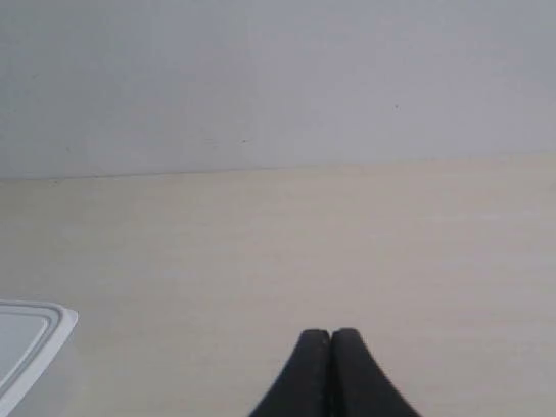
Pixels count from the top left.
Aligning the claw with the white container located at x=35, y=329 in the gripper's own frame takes 194 millimetres to the left and 110 millimetres down.
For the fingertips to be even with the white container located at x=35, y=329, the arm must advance 197 millimetres.
